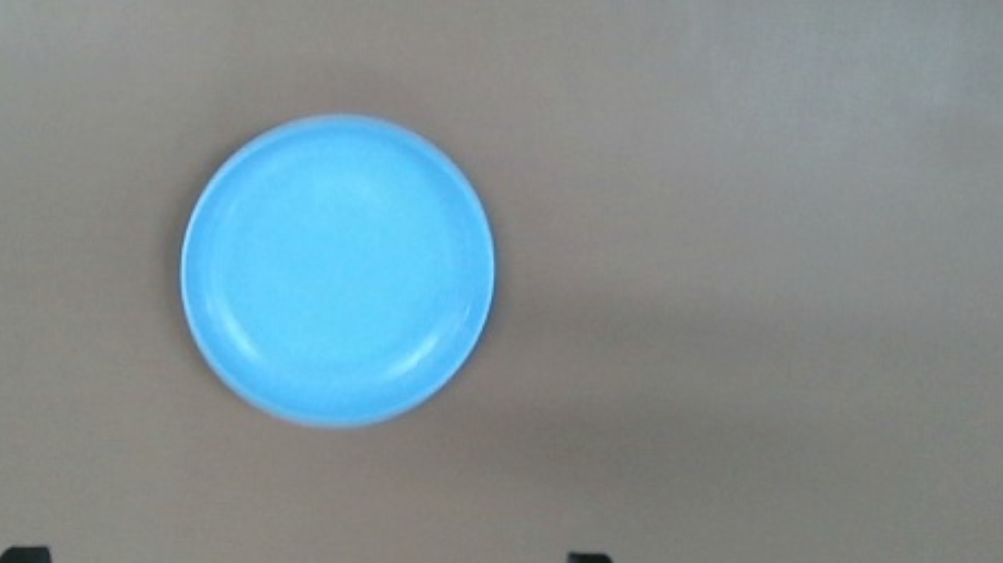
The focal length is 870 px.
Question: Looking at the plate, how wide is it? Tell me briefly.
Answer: The breadth of the plate is about 7.7in.

